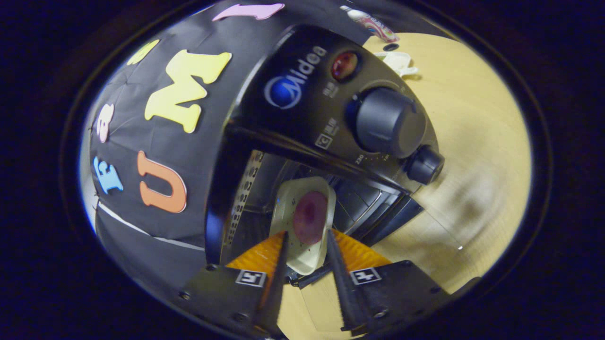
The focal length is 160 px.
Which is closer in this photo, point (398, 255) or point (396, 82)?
point (396, 82)

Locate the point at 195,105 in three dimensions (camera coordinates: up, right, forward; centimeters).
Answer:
(25.8, -36.0, 35.3)

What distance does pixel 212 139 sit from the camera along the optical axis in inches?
17.12

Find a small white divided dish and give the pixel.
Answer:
(397, 61)

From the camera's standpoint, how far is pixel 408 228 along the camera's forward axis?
144 mm

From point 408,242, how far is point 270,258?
16.8 cm

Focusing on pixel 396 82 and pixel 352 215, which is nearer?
pixel 396 82

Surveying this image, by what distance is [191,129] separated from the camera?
38.6 cm

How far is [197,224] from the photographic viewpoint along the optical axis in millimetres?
575

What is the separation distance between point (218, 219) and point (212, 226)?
1.0cm

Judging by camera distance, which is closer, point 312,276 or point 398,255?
point 398,255

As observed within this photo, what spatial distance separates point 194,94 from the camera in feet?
1.095

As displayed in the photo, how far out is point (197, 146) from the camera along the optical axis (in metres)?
0.423

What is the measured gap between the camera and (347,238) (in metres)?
0.116

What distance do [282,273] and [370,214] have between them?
0.125m

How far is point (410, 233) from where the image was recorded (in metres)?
0.139

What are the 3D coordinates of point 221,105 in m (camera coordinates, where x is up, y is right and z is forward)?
(0.255, -0.271, 0.393)

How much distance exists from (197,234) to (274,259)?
32.87 inches
